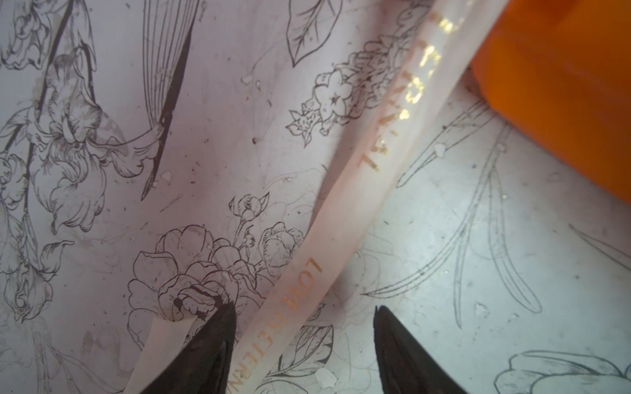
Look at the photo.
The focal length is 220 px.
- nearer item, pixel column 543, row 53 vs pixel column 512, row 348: Pixel column 543, row 53
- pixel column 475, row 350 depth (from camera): 10.9 cm
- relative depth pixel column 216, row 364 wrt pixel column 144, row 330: -7.1 cm
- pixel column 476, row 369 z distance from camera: 11.0 cm
